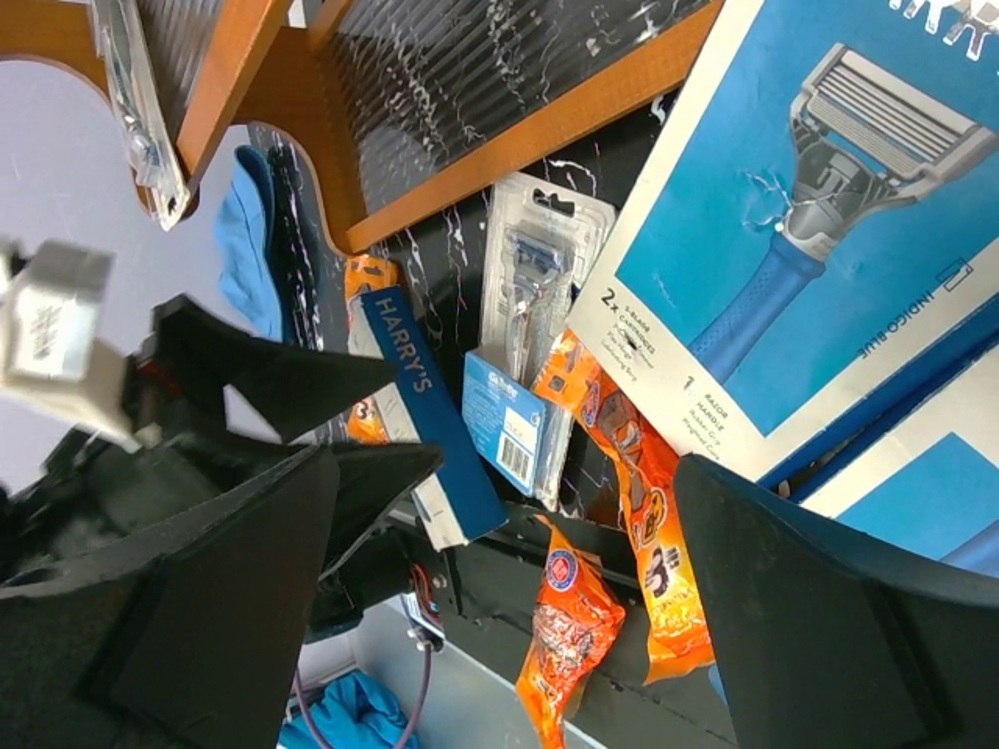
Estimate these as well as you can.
In the photo, do the fingertips sit to the right or to the left of the orange bag located at (578, 615)?
A. left B. right
A
To widen the gripper's gap from the blue box located at (459, 506), is a move to the left or to the right needed?
A. left B. right
B
